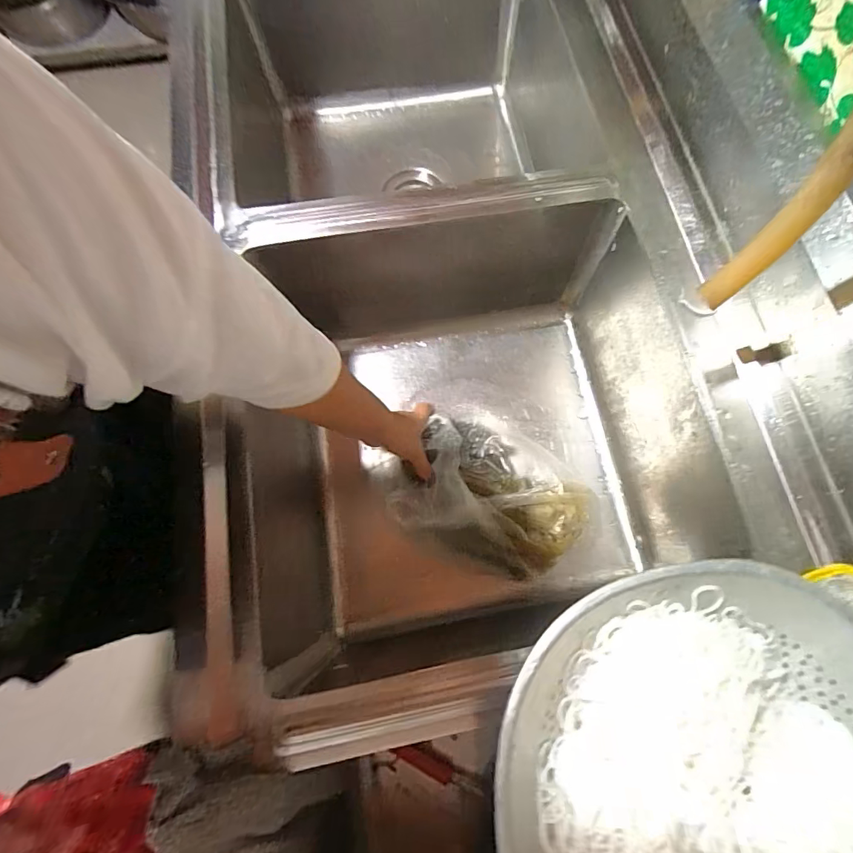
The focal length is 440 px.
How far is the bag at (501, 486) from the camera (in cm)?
59.6
